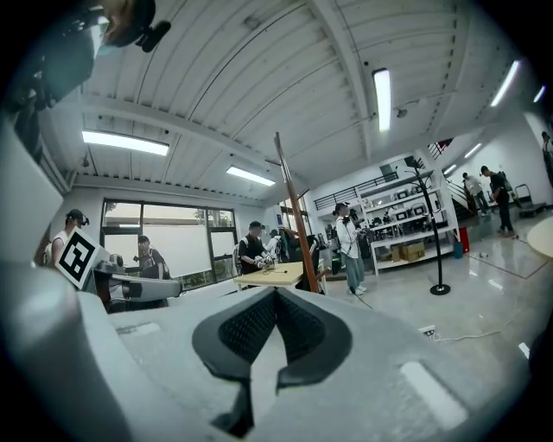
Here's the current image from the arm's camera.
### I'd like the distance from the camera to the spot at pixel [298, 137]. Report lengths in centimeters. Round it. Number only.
210

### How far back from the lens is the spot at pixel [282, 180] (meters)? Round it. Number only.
3.64

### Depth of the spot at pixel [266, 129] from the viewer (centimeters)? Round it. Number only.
178

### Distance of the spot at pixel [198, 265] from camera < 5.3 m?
Yes.

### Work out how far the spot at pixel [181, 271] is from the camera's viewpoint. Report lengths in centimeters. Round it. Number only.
268

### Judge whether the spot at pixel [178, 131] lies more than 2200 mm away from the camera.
No.

